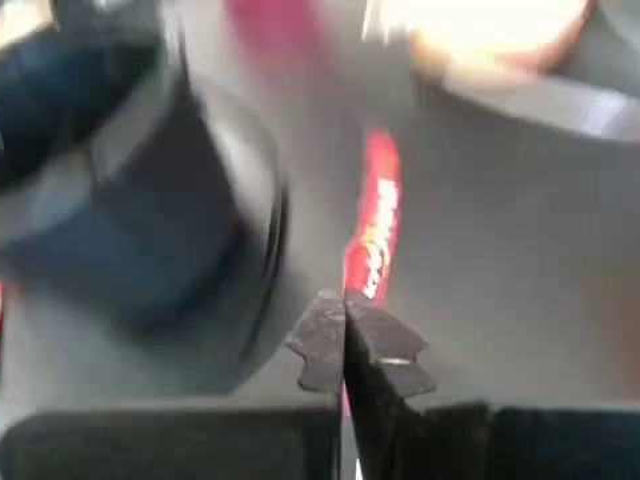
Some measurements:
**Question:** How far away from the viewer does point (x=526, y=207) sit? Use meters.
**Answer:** 0.271 meters

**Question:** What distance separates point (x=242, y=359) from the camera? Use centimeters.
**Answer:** 25.7 centimeters

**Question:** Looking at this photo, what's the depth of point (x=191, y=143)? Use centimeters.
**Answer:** 21.9 centimeters

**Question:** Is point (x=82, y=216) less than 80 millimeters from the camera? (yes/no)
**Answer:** no

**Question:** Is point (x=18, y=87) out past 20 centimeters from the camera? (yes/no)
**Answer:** yes

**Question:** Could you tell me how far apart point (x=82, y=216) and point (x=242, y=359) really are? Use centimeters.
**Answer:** 12.7 centimeters

